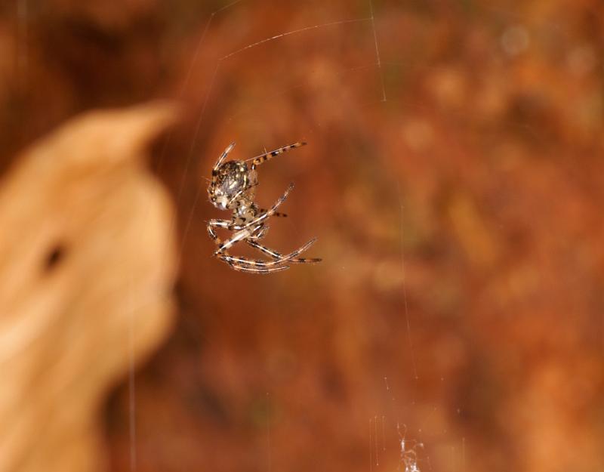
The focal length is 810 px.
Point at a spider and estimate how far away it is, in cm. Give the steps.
Location: (247, 214)
Edge pixels: (229, 146), (265, 273)
Span in pixels = √((265 − 229)² + (273 − 146)²) = 132 px
Physical span ≈ 1.4 cm
Depth = focal length × physical span ÷ span in pixels = 810 × 1.4 ÷ 132 = 8.6 cm
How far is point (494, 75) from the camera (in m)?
0.110
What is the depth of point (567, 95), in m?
0.108
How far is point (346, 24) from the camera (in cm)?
10.9
